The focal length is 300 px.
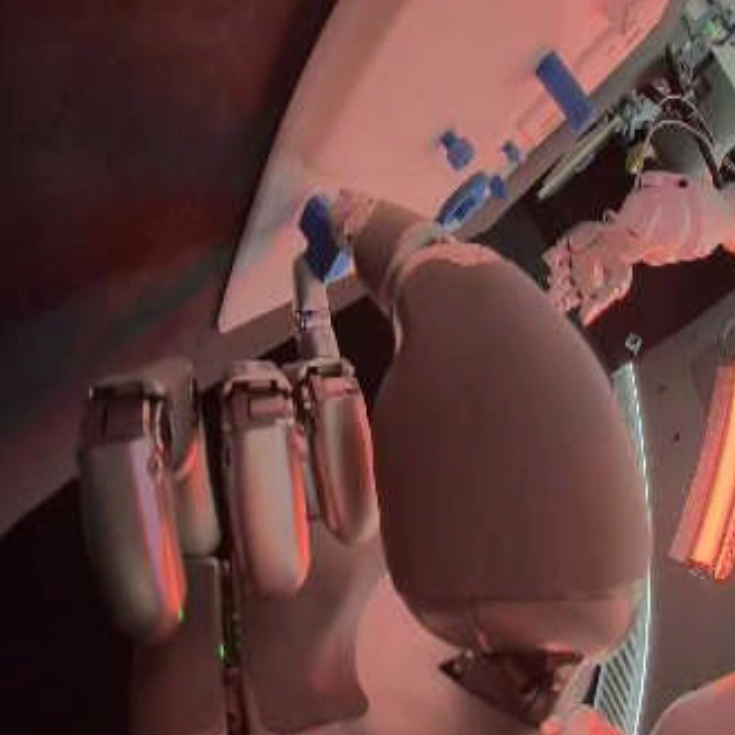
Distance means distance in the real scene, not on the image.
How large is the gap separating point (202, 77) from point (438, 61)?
2.94 inches

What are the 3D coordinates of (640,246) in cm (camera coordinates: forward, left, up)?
(28.3, -36.0, 12.0)

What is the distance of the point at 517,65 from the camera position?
4.06 inches

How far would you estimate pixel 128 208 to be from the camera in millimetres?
71

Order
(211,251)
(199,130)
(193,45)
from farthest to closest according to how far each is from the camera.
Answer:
(211,251), (199,130), (193,45)

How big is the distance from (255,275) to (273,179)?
0.199 feet

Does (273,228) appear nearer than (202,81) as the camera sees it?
No

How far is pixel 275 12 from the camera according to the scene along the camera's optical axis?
5.4cm

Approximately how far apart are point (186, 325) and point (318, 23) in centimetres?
13.7

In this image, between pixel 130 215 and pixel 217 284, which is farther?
pixel 217 284

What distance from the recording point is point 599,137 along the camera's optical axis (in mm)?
1046

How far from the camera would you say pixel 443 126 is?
4.64 inches

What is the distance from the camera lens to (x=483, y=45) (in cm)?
8.1

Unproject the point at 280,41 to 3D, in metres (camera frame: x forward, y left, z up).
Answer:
(0.062, 0.026, 0.072)

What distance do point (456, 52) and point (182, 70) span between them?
8.8 cm

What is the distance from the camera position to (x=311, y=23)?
0.062 metres

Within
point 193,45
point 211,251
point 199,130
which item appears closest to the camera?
point 193,45

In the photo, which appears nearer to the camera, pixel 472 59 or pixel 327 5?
pixel 327 5

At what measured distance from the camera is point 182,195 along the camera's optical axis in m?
0.084

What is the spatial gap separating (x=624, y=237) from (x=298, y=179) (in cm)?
42.5

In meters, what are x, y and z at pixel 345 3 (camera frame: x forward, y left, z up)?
(0.058, 0.008, 0.080)

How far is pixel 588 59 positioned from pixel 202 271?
1.001ft

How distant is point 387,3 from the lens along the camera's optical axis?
55 millimetres
